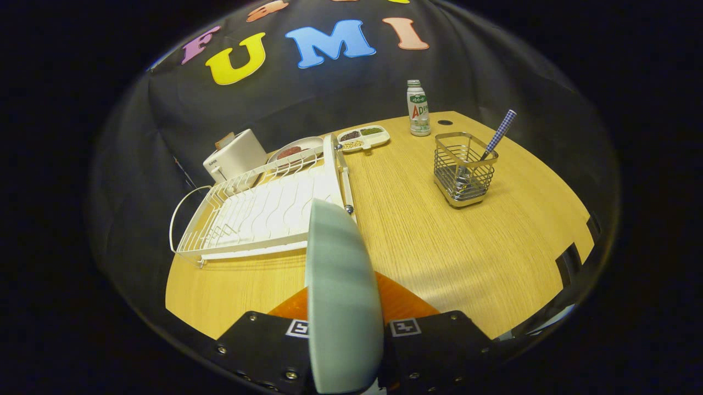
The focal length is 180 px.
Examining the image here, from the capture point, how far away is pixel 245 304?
19.2 cm

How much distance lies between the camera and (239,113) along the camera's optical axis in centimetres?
57.6

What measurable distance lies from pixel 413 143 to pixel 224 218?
0.56 meters

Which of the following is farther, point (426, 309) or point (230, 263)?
point (230, 263)

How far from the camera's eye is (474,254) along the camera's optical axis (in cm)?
18.5

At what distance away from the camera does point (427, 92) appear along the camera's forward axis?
0.66 metres

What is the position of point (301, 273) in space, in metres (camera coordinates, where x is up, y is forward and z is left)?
(-0.111, 0.228, 0.077)

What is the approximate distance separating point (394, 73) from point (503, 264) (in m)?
0.88

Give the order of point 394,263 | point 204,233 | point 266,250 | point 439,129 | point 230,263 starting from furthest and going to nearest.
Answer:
point 439,129 > point 204,233 > point 230,263 > point 266,250 > point 394,263

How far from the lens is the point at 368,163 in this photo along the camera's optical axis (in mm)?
425

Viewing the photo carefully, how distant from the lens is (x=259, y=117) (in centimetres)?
62.0

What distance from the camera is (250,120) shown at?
61.9cm

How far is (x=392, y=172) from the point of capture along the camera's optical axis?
1.217 ft

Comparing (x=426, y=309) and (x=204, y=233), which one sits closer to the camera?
(x=426, y=309)

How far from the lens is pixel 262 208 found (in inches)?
14.24

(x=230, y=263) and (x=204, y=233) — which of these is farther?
(x=204, y=233)

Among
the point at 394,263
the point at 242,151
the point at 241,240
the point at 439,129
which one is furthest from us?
the point at 439,129

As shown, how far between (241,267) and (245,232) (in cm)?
9.5

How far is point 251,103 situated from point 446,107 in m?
0.94

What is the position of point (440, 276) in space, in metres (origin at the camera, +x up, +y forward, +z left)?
(-0.096, 0.179, -0.098)

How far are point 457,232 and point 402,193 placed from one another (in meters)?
0.13

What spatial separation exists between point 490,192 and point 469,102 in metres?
0.85

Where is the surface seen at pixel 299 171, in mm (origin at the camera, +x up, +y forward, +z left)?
(101, 450, 150)
